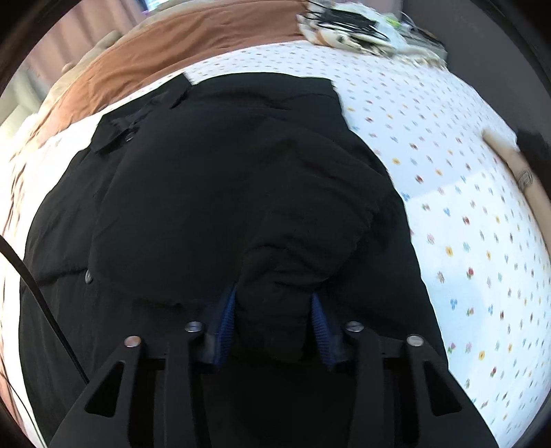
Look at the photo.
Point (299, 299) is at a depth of ten centimetres.
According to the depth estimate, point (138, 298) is twelve centimetres from the camera.
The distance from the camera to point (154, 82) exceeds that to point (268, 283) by twenty-four centimetres.
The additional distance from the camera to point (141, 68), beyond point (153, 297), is twenty-one centimetres.
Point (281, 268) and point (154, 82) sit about fifty centimetres from each other.
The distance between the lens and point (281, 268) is ten centimetres.
